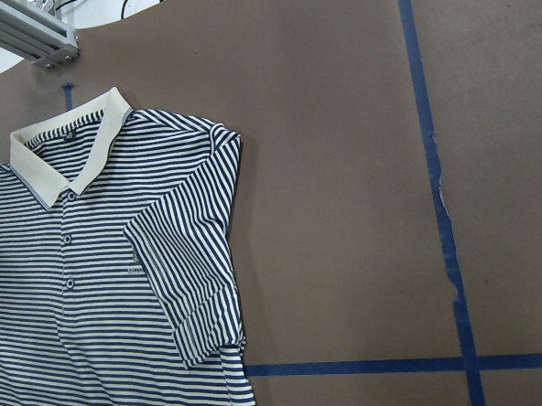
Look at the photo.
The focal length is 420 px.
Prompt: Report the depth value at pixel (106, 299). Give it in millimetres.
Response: 455 mm

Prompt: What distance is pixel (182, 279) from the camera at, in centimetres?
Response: 42.1 cm

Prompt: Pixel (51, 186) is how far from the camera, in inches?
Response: 19.9 in

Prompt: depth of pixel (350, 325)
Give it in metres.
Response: 0.350 m

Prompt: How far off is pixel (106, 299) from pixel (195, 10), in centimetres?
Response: 32.7 cm

